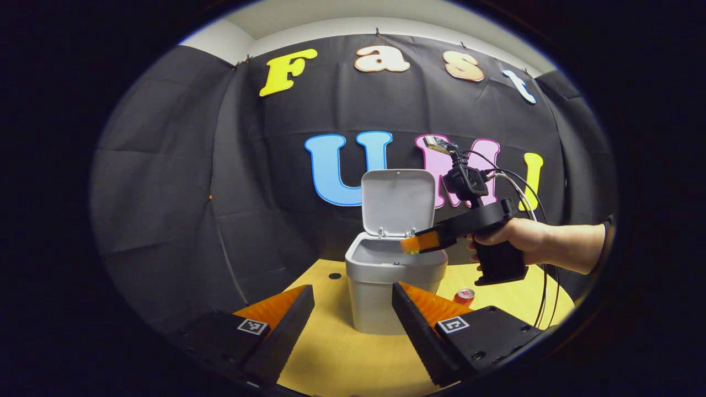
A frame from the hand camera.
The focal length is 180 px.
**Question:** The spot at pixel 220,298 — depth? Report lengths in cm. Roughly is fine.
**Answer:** about 56 centimeters

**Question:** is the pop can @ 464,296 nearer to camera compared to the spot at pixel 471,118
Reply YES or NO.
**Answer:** YES

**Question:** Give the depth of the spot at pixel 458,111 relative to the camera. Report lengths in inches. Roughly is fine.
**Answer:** about 19 inches

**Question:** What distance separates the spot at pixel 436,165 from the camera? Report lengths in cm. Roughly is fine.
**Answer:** about 58 centimeters

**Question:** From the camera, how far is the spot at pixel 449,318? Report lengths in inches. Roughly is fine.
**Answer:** about 3 inches

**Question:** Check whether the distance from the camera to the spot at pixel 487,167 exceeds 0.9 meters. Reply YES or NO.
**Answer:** NO

